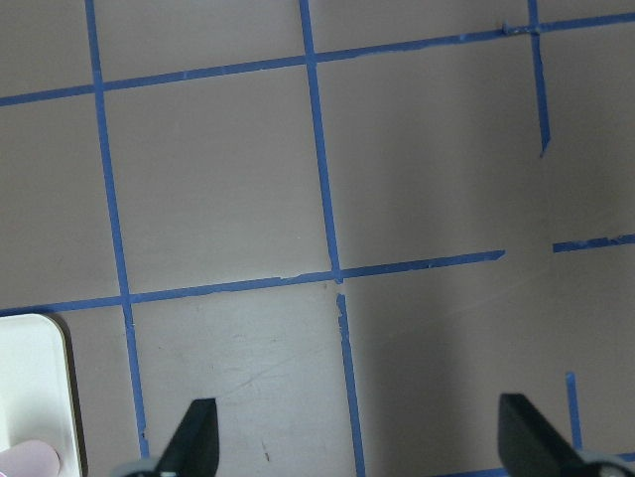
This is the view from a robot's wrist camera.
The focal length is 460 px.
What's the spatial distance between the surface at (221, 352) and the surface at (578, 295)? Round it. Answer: 40 cm.
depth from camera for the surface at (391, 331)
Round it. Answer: 51 cm.
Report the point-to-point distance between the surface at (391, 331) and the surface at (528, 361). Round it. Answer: 15 cm.
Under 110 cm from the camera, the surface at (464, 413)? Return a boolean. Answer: True
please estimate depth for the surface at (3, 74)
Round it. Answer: 52 cm.
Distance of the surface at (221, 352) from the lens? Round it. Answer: 52 cm.
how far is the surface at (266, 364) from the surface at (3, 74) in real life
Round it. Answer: 45 cm.
